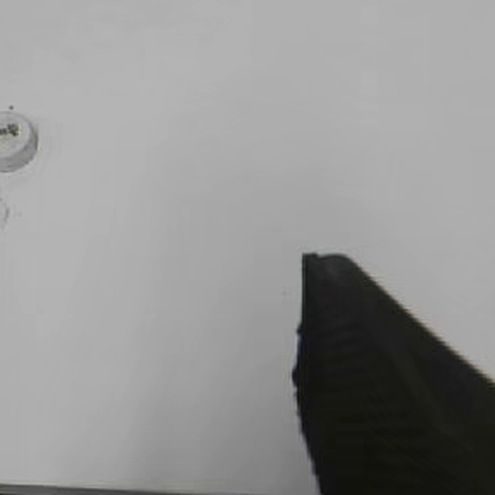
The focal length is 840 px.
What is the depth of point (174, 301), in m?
0.380
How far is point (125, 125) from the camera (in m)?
0.439
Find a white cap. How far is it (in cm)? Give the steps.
Position in the image: (5, 139)
Edge pixels: (5, 113), (5, 171)
Apparent size = 171 - 113 = 58 px
Physical size: about 3.1 cm
Distance = focal length * physical size / apparent size = 840 * 3.1 / 58 = 44.9 cm
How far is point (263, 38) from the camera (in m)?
0.472
